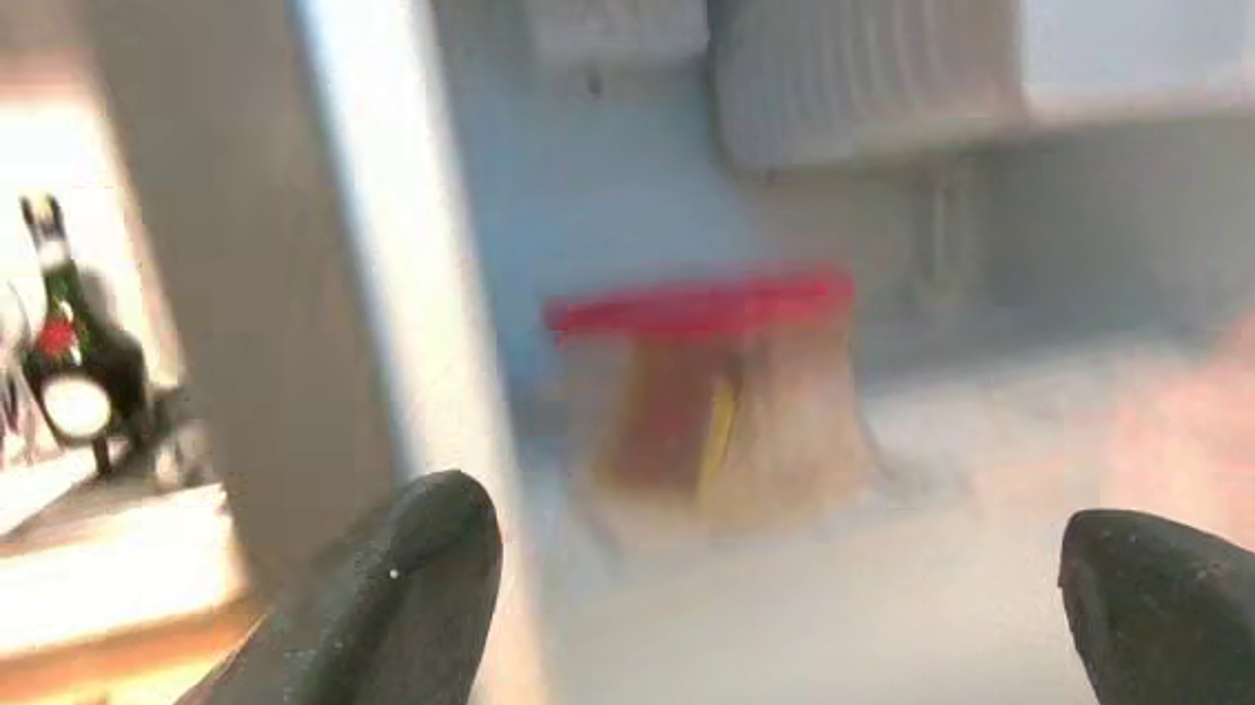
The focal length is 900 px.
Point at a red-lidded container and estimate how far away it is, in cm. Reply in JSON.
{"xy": [712, 393], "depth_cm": 25.2}
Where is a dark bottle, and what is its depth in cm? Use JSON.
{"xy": [85, 371], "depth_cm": 85.3}
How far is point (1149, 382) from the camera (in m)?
0.407
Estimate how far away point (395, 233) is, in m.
0.105
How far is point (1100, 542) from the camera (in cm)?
9.5
